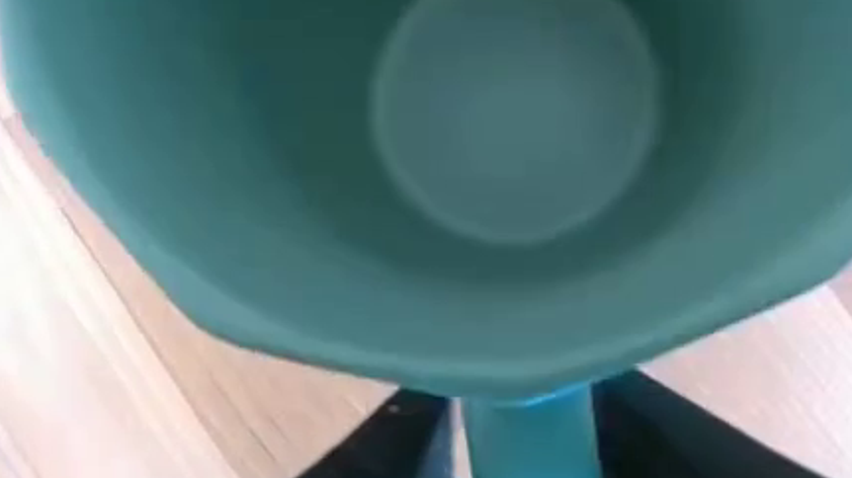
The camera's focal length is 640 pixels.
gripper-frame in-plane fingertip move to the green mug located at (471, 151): 0.008 metres left and 0.034 metres up
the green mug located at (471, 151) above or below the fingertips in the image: above
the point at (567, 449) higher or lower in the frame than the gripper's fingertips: lower
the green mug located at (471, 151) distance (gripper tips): 0.051 metres
